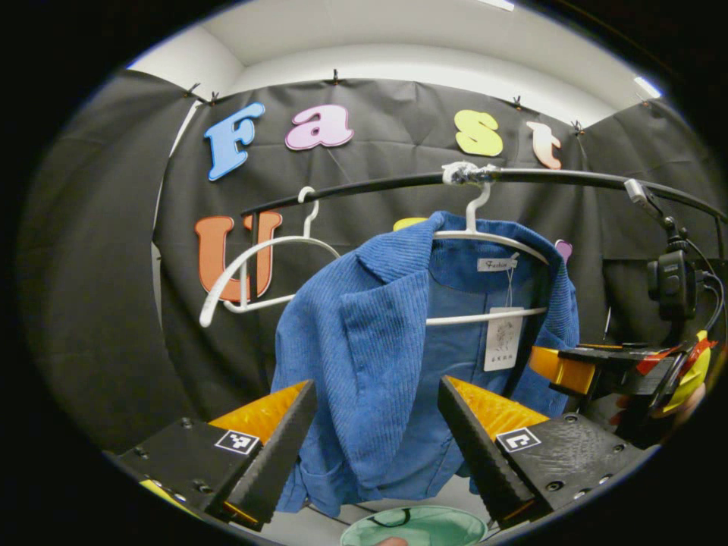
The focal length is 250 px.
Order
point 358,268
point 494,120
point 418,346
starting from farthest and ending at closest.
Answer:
point 494,120
point 358,268
point 418,346

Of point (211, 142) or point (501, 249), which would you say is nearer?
point (501, 249)

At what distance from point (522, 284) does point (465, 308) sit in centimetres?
7.5

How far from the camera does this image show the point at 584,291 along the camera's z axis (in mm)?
552

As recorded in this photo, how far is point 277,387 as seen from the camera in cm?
20.1

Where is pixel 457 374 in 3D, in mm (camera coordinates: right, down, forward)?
(99, 124, 224)

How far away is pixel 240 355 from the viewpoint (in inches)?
25.46

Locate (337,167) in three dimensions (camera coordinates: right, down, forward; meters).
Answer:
(-0.079, -0.343, 0.637)

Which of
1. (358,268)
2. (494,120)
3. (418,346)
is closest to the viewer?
(418,346)

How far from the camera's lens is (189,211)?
62.1 cm

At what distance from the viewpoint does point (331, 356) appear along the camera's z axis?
0.175 metres

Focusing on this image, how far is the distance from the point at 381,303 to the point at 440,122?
0.779 metres

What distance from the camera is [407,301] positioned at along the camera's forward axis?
168 mm

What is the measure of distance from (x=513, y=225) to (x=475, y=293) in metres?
0.090

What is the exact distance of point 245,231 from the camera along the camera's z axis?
2.088 feet

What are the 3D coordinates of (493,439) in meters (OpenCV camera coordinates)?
(0.049, 0.074, 0.062)

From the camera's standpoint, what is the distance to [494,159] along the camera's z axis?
0.603m

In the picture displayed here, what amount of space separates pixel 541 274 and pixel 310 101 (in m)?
0.923

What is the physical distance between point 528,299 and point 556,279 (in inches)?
1.67

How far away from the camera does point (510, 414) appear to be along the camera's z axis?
0.077m

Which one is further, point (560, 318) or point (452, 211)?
point (452, 211)

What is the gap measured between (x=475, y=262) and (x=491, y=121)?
0.749 metres
